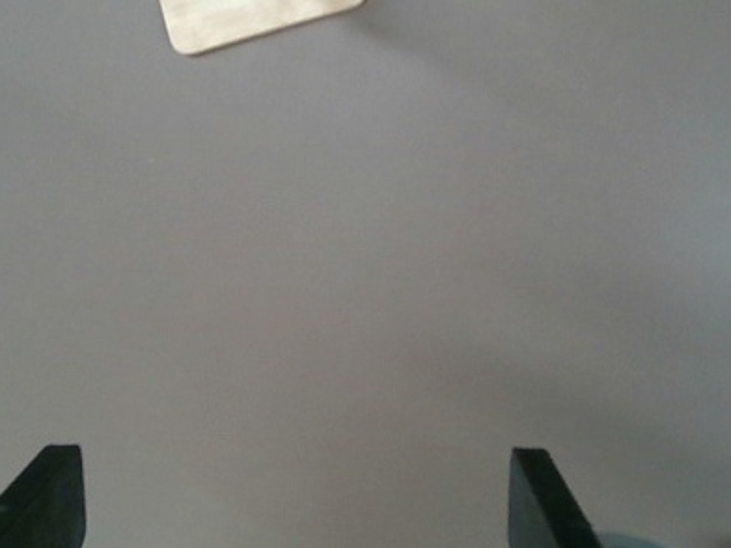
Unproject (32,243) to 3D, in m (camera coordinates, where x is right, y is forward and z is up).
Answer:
(-0.286, 0.610, 0.026)

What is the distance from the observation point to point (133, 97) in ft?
1.897

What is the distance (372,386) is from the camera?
1.969 feet

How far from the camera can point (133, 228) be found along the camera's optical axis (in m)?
0.598

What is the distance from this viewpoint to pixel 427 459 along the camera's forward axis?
0.606 metres

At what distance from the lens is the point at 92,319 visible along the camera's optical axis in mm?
617

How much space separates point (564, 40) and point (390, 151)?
155 millimetres

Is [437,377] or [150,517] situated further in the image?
[150,517]

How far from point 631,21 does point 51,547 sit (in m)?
0.523

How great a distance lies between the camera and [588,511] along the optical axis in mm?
599

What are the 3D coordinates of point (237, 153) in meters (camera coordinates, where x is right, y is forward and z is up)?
(-0.104, 0.577, 0.098)

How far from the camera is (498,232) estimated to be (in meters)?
0.566

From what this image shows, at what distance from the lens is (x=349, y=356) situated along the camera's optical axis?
597 millimetres

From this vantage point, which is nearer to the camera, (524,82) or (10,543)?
(10,543)

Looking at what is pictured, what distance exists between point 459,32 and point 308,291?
23.6cm

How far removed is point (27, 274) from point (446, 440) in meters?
0.382

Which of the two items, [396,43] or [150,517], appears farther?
[150,517]

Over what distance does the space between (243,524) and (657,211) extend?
1.400 feet

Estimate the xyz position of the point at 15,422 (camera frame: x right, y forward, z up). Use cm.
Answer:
(-31.1, 64.2, -13.2)

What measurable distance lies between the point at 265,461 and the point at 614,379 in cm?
29.2

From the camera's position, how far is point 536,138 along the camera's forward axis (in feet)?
1.806

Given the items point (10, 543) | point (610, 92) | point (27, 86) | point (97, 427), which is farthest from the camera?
point (97, 427)

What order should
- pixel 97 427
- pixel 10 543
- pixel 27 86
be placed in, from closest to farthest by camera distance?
1. pixel 10 543
2. pixel 27 86
3. pixel 97 427
